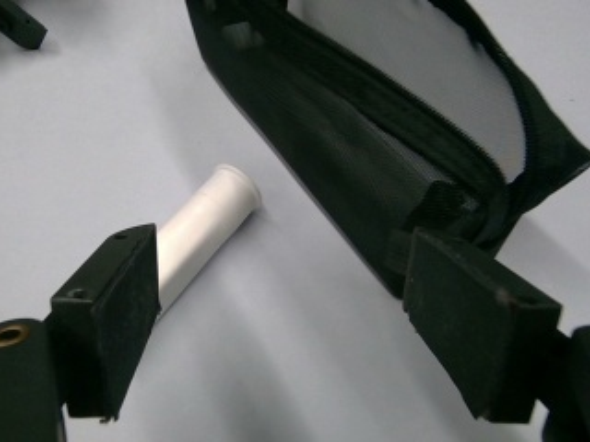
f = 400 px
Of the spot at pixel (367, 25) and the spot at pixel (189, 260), the spot at pixel (367, 25) is higher.
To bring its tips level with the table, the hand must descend 0.06 metres.
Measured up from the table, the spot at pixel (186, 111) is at 0.00 metres.
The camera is 0.16 metres above the table.
